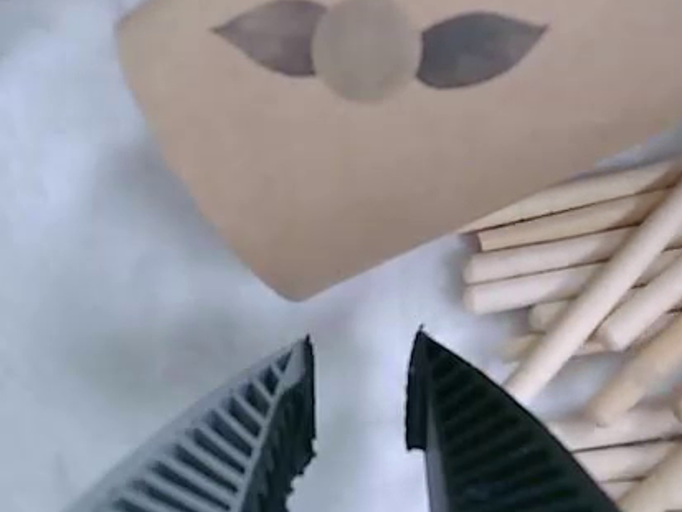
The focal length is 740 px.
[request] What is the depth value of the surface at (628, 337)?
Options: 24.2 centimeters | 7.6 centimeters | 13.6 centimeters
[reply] 13.6 centimeters
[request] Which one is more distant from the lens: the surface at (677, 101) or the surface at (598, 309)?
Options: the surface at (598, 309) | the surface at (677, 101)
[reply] the surface at (598, 309)
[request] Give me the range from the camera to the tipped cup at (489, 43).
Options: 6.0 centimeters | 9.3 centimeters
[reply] 9.3 centimeters
